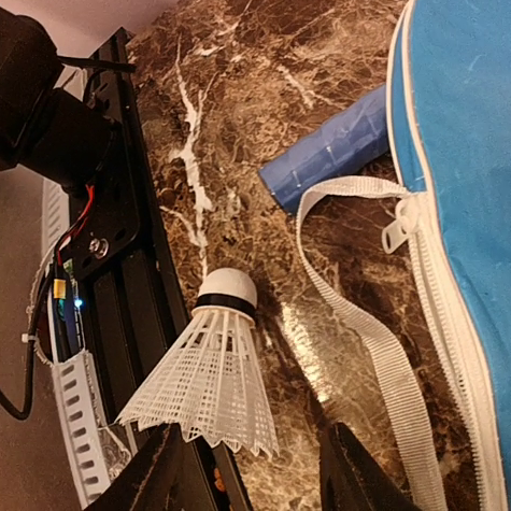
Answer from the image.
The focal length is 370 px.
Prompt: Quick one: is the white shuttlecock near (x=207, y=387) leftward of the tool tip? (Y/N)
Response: Y

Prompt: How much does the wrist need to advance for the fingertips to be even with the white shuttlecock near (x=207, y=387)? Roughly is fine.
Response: Estimated 3 centimetres.

